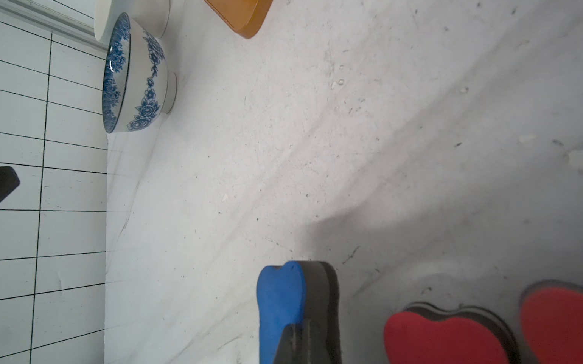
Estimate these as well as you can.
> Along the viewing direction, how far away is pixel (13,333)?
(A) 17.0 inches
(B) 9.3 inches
A
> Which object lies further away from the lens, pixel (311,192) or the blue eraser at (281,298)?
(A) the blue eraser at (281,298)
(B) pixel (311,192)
B
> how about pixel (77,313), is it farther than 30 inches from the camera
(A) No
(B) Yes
A
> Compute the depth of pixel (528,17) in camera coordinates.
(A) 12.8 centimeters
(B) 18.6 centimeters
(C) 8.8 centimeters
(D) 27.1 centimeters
C
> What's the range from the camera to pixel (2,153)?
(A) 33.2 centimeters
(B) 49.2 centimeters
B
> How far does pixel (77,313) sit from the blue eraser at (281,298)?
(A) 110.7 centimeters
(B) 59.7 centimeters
B
